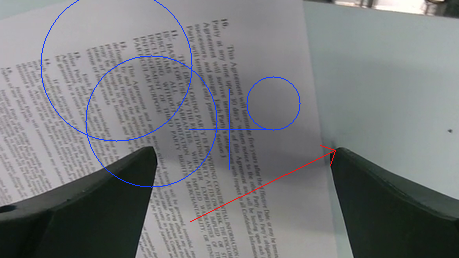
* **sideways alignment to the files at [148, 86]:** left: 5.0 centimetres
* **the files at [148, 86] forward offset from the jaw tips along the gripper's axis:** 3.5 centimetres
